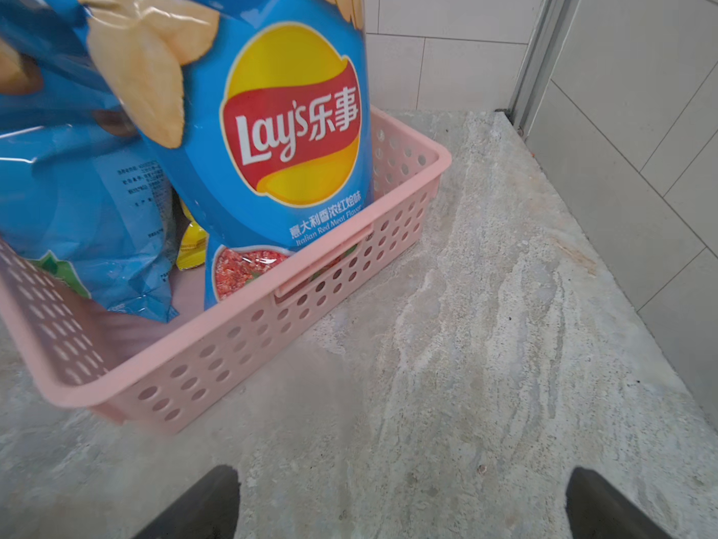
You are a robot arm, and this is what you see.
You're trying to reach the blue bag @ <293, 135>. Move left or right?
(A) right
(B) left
(B) left
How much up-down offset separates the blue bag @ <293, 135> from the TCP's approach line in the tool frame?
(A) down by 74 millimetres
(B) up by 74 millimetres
(B) up by 74 millimetres
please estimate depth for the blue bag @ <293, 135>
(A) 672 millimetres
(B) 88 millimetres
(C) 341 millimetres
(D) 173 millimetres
(D) 173 millimetres
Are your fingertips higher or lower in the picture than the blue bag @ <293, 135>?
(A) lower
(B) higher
(A) lower
